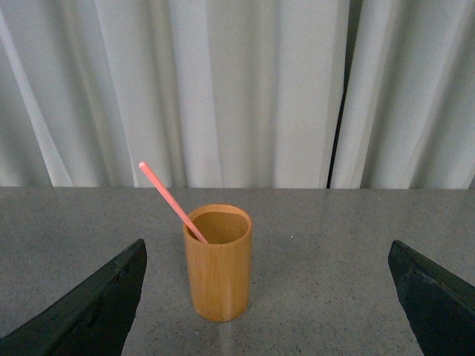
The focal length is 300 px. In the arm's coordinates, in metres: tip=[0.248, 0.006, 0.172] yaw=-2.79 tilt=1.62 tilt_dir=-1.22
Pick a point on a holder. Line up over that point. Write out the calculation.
Holder: at (218, 262)
Where the gripper would land: below the picture
Offset right in the picture ~ -0.034 m
Offset up in the picture ~ 0.167 m
Picture right, in the arm's axes = (cos(yaw), sin(yaw)) = (cos(-2.79), sin(-2.79)) = (-0.939, -0.344)
Picture up, in the arm's axes = (-sin(yaw), cos(yaw)) = (0.344, -0.939)
Move = offset right * picture right + offset up * picture up = -0.034 * (-0.939, -0.344) + 0.167 * (0.344, -0.939) = (0.089, -0.145) m
Target = tip + move = (0.248, 0.006) + (0.089, -0.145) = (0.337, -0.139) m
Distance to move = sqrt(0.089**2 + (-0.145)**2) = 0.170 m
Lined up before the move (within 0.02 m)? 0.170 >= 0.02, so no
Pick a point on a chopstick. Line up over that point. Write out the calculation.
Chopstick: at (171, 200)
Where the gripper would land: below the picture
Offset right in the picture ~ -0.083 m
Offset up in the picture ~ 0.197 m
Picture right, in the arm's axes = (cos(yaw), sin(yaw)) = (cos(-2.79), sin(-2.79)) = (-0.939, -0.344)
Picture up, in the arm's axes = (-sin(yaw), cos(yaw)) = (0.344, -0.939)
Move = offset right * picture right + offset up * picture up = -0.083 * (-0.939, -0.344) + 0.197 * (0.344, -0.939) = (0.146, -0.156) m
Target = tip + move = (0.248, 0.006) + (0.146, -0.156) = (0.394, -0.150) m
Distance to move = sqrt(0.146**2 + (-0.156)**2) = 0.214 m
Lined up before the move (within 0.02 m)? 0.214 >= 0.02, so no
